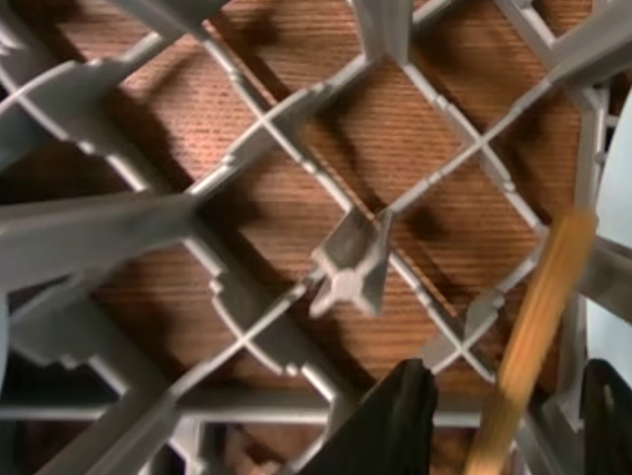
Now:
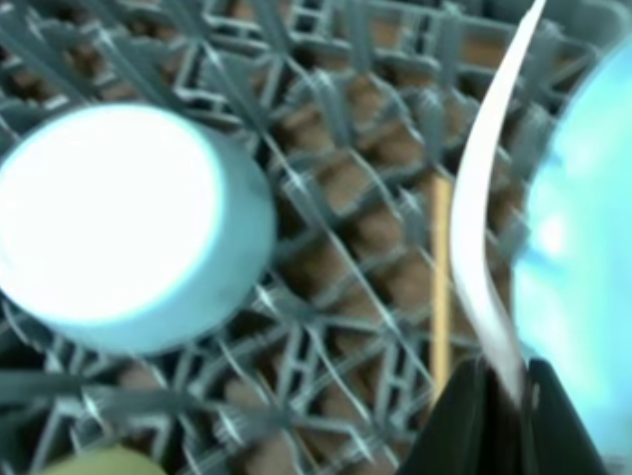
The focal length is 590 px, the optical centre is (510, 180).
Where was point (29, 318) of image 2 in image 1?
out of view
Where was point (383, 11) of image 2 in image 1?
out of view
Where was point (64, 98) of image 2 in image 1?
out of view
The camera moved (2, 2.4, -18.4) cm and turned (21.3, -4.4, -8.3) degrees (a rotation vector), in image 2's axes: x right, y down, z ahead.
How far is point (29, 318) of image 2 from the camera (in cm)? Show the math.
Same point in image 1: out of view, so can't triangulate
Depth by eye ~ 29.6 cm
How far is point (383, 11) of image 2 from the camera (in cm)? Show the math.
Same point in image 1: out of view, so can't triangulate
Depth by eye ~ 38.5 cm
